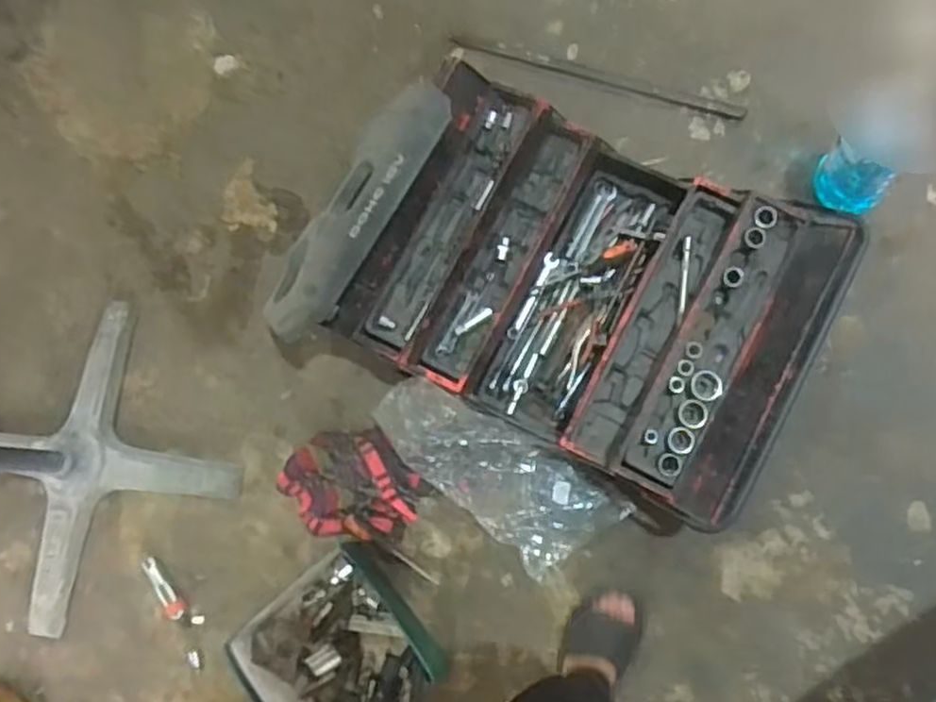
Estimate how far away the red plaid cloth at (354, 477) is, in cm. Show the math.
Endpoints: (277, 488), (432, 488)
Real size ≈ 26.6 cm
Size in the image = 432 − 277 = 155 px
Focal length ≈ 750 px
Distance = focal length × real size ÷ size in the image = 750 × 26.6 ÷ 155 = 128.7 cm
